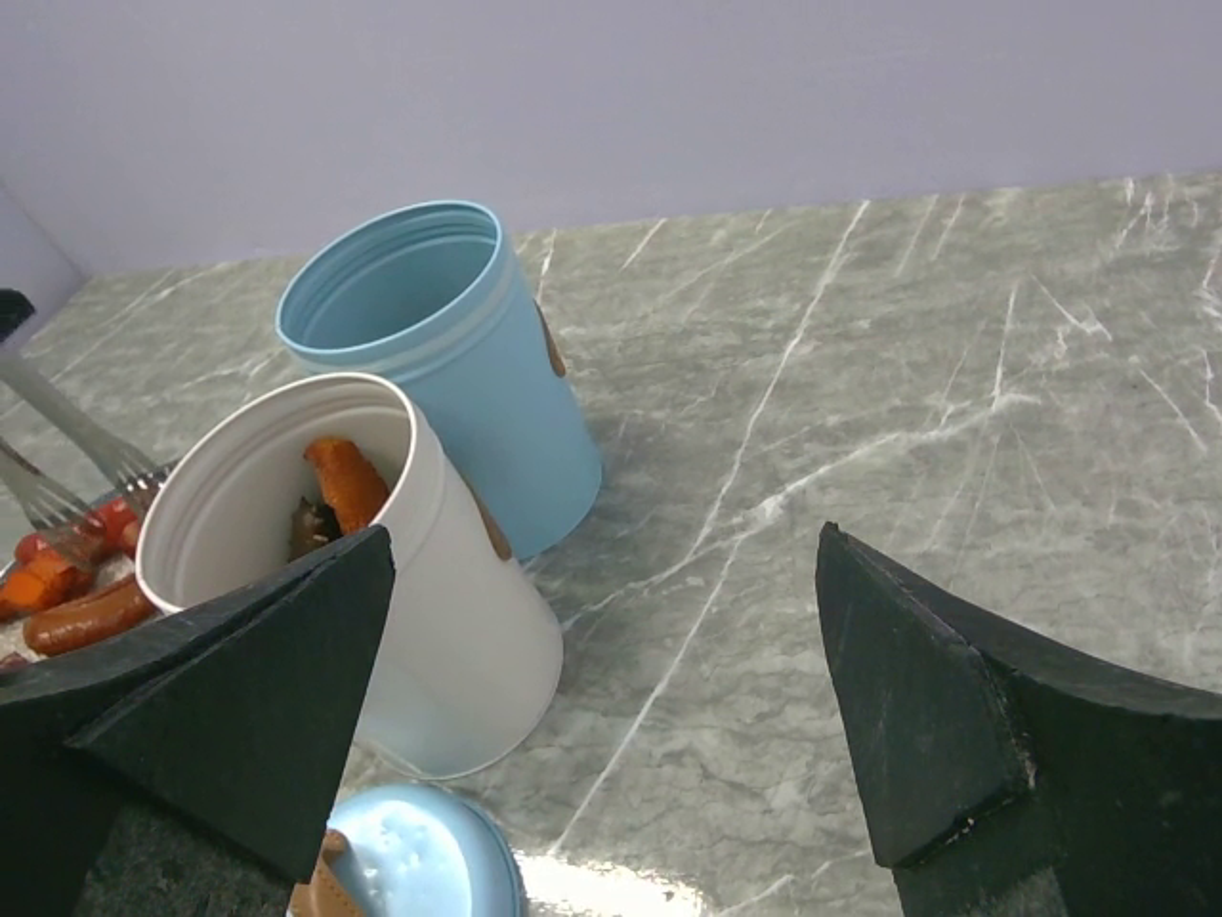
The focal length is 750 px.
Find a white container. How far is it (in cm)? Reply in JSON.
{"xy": [464, 677], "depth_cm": 29.4}
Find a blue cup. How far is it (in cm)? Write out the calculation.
Location: (417, 300)
Endpoints: (341, 239), (600, 468)
Apparent size = √((600 - 341)² + (468 - 239)²) = 346 px
True size ≈ 17.5 cm
Distance = focal length × true size / apparent size = 750 × 17.5 / 346 = 37.9 cm
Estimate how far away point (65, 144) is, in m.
0.676
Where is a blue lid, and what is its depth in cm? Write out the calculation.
Location: (426, 854)
Endpoints: (350, 851), (510, 851)
Apparent size = 510 - 350 = 160 px
True size ≈ 6.3 cm
Distance = focal length × true size / apparent size = 750 × 6.3 / 160 = 29.5 cm
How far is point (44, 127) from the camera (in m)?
0.666
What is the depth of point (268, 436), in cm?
30.1
